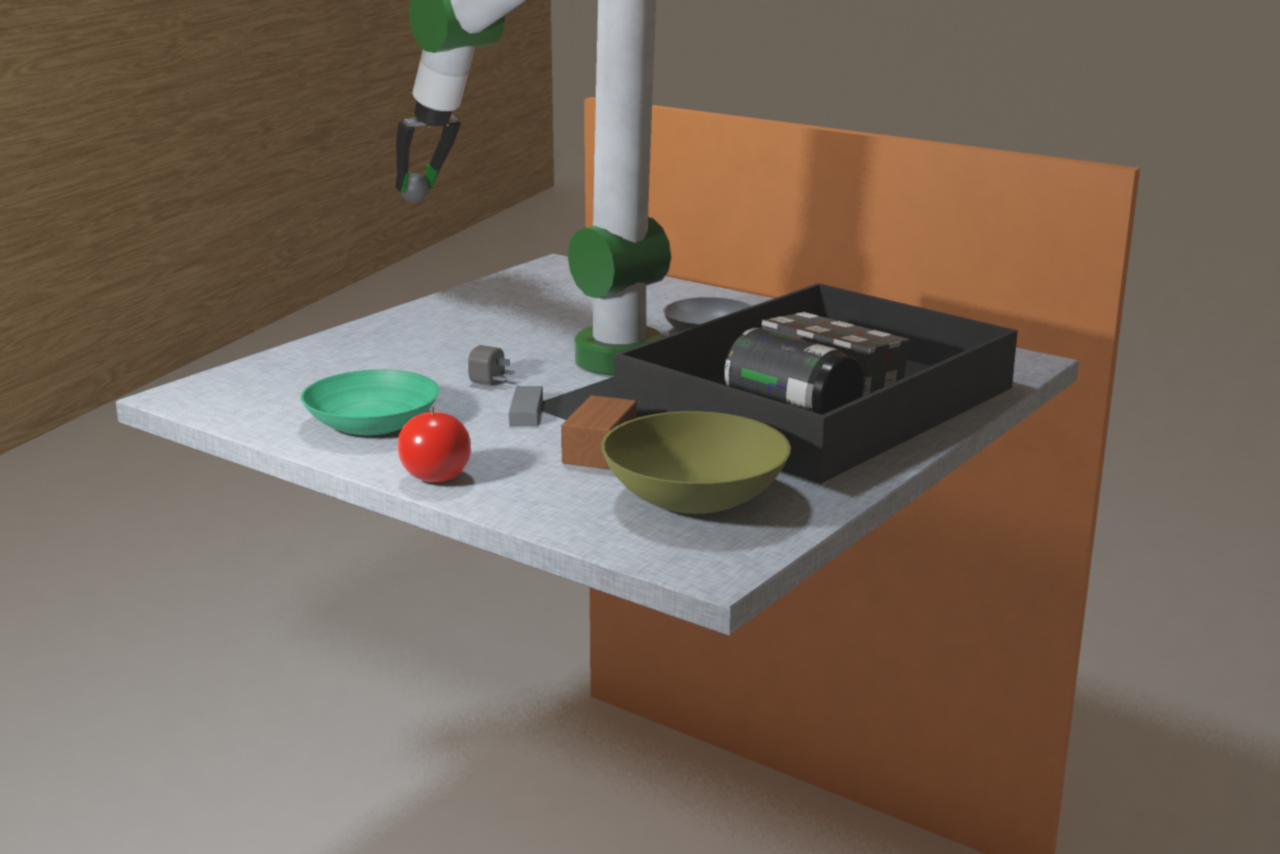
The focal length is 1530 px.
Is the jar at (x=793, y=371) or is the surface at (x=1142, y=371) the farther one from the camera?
The surface at (x=1142, y=371) sits farther back.
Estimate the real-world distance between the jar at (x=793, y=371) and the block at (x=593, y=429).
Looks like 0.25 m.
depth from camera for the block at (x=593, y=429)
That's 1.64 m.
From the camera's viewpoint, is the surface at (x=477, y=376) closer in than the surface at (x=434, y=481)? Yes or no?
no
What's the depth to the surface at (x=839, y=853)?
Approximately 2.45 m.
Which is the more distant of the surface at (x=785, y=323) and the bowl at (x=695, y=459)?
the surface at (x=785, y=323)
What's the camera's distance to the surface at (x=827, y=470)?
I'd estimate 1.63 m.
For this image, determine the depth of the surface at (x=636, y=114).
Depth: 1.83 m.
